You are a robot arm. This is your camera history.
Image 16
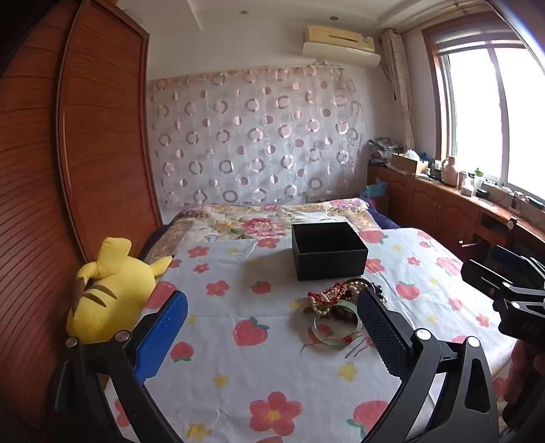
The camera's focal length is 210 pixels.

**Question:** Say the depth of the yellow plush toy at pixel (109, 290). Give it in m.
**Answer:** about 0.47 m

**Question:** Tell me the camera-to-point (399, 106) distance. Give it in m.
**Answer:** about 1.67 m

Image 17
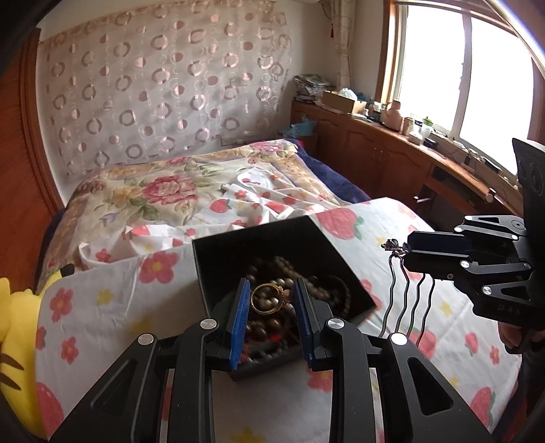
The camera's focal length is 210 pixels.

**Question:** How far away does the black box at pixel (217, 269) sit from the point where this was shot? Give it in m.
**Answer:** about 0.21 m

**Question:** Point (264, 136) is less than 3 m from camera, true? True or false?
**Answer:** true

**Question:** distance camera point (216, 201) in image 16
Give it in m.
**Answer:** about 2.21 m

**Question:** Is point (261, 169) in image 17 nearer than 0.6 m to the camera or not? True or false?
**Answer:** false

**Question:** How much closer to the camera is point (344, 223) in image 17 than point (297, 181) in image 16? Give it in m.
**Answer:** 1.90 m

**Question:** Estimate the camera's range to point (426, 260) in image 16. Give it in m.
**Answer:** about 0.38 m

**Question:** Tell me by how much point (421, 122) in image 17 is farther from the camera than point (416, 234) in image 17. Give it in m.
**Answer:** about 1.00 m

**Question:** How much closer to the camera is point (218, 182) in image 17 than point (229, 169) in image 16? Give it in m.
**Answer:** 1.16 m

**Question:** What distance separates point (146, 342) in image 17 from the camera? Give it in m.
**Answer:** about 0.06 m

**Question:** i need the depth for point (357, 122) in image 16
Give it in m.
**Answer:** about 1.97 m

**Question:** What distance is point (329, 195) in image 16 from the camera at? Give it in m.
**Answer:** about 2.27 m

